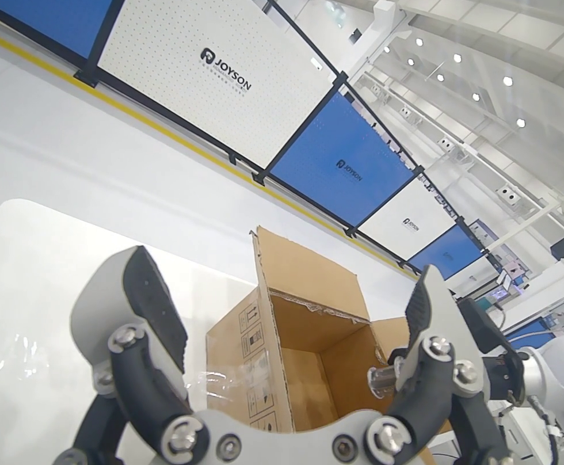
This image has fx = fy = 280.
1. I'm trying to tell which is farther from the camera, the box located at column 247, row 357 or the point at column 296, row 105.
The point at column 296, row 105
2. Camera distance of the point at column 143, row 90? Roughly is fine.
205 centimetres
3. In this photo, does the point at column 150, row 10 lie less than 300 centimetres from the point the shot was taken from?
Yes
